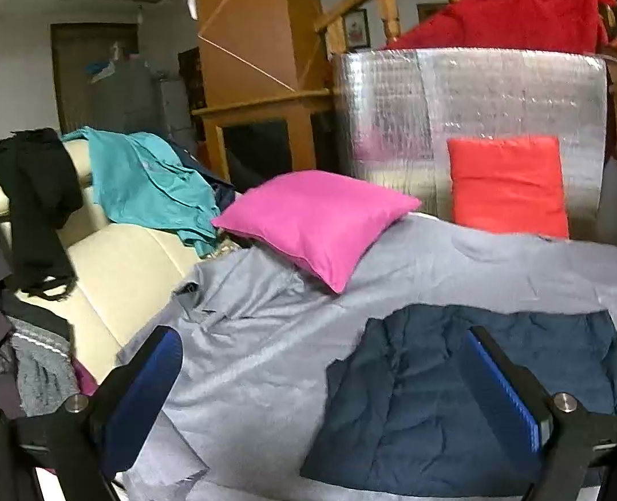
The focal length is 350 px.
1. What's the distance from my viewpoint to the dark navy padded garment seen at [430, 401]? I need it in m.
0.38
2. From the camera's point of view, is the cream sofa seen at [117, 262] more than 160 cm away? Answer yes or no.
no
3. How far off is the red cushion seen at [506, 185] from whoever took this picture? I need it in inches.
37
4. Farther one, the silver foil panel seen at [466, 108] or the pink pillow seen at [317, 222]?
silver foil panel
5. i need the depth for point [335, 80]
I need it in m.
1.11
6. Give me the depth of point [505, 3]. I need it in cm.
78
